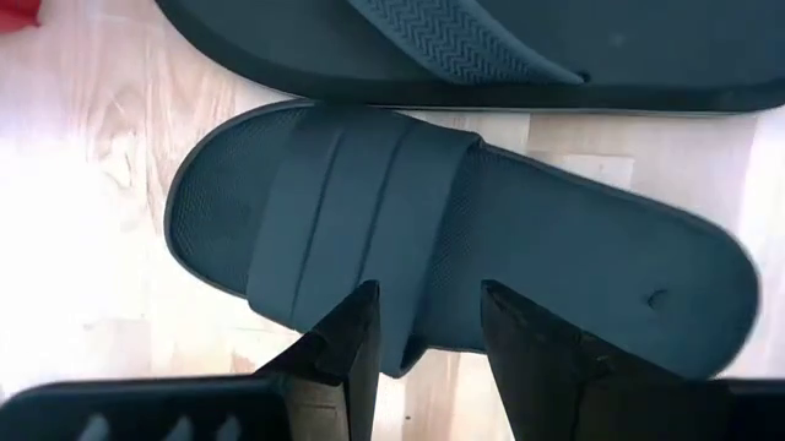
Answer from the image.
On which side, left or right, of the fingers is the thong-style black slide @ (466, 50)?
To center on the thong-style black slide @ (466, 50), the arm must translate right.
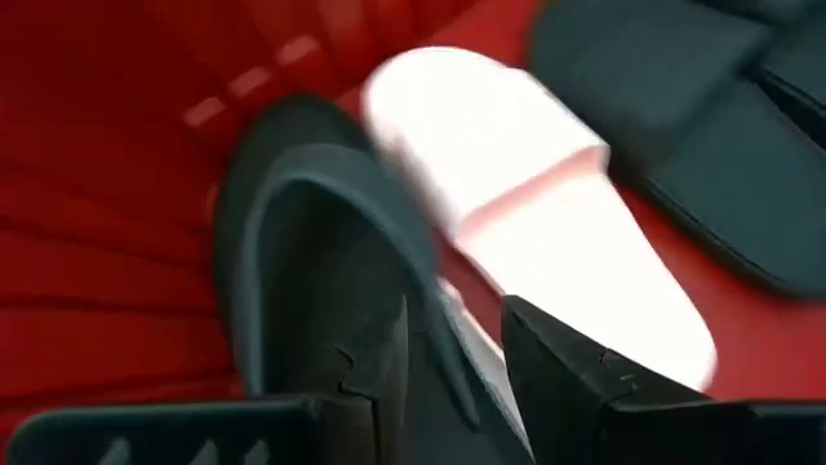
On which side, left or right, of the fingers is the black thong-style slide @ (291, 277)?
To center on the black thong-style slide @ (291, 277), the arm must translate left.
